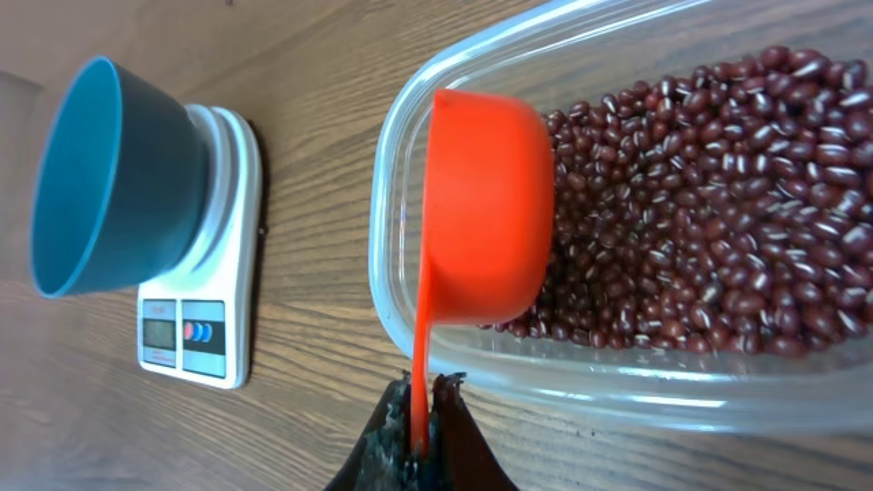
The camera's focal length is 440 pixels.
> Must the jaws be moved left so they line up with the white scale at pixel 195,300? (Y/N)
Y.
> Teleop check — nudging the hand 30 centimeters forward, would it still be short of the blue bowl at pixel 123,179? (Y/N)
N.
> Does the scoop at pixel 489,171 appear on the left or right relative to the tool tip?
That's right.
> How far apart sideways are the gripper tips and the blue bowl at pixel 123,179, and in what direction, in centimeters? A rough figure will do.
Close to 18 centimeters to the left.
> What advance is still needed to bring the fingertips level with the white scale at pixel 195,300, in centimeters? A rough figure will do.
About 21 centimeters.
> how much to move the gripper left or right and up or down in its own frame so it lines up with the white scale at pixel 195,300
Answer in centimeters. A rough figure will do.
Move 18 centimeters to the left and 11 centimeters down.
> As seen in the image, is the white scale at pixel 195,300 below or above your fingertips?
The white scale at pixel 195,300 appears above the fingertips in the image.
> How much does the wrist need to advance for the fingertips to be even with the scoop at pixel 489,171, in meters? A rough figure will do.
0.02 meters ahead.
